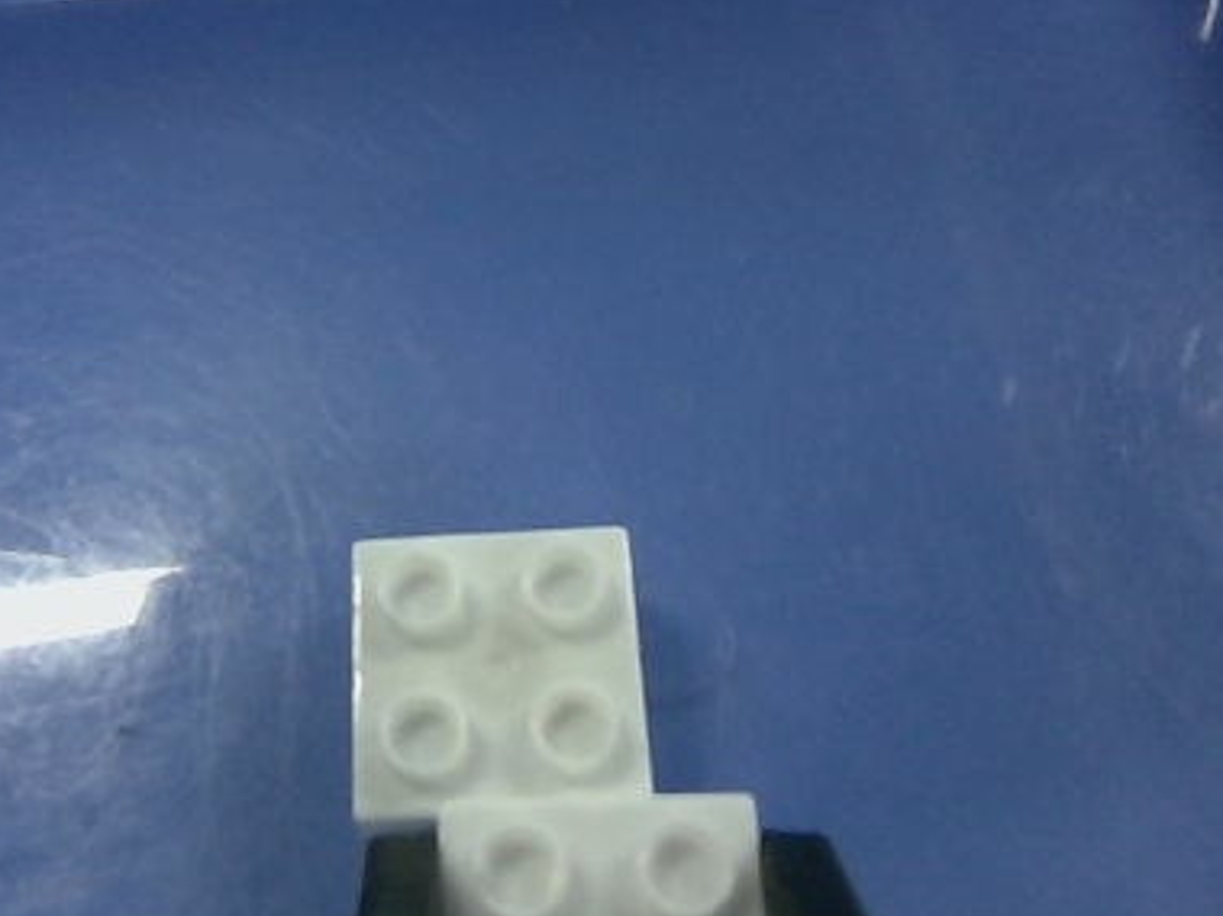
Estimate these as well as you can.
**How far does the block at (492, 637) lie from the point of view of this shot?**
Somewhere near 0.162 m.

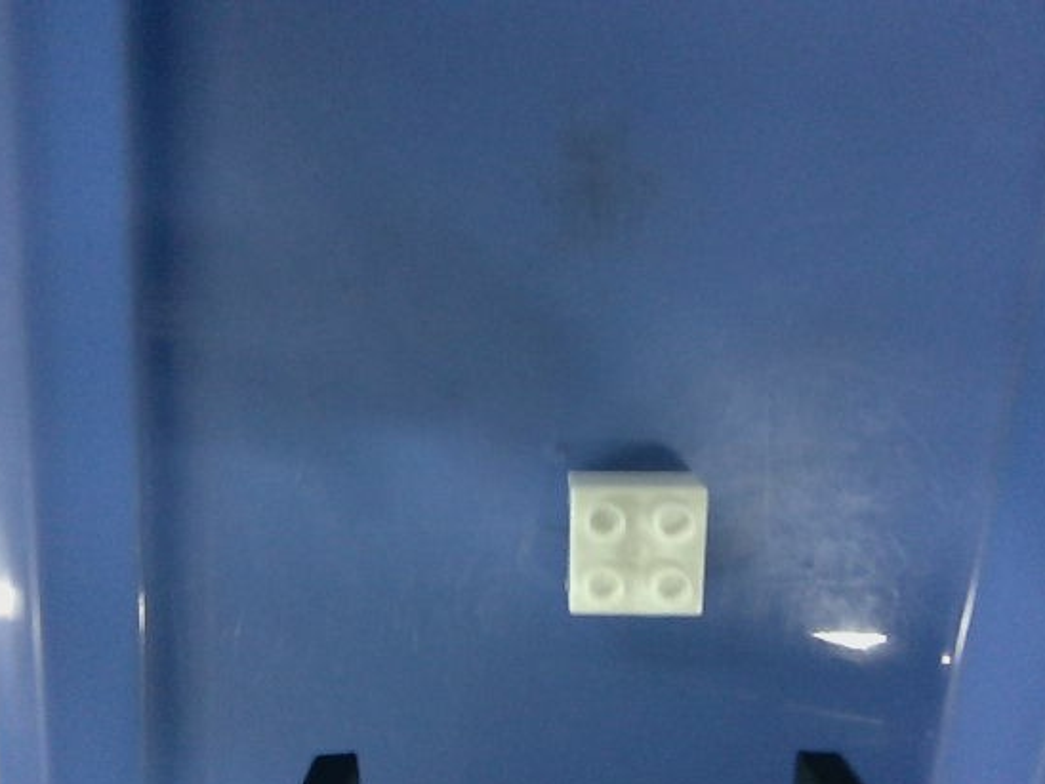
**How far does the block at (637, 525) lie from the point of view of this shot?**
Somewhere near 0.234 m.

